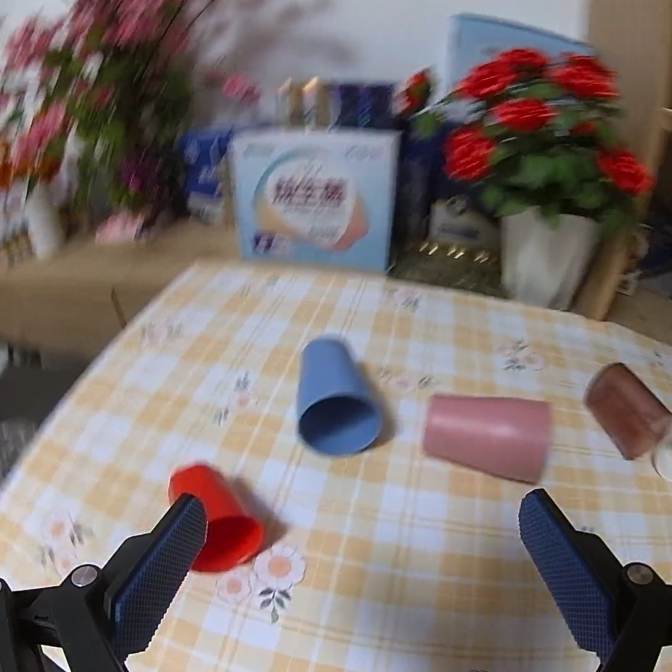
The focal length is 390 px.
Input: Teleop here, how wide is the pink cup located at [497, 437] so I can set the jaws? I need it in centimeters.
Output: 6.3
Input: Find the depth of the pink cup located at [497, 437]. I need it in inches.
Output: 11.7
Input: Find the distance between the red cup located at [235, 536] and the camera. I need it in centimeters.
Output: 26.9
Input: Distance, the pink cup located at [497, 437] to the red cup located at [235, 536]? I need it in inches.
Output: 8.6
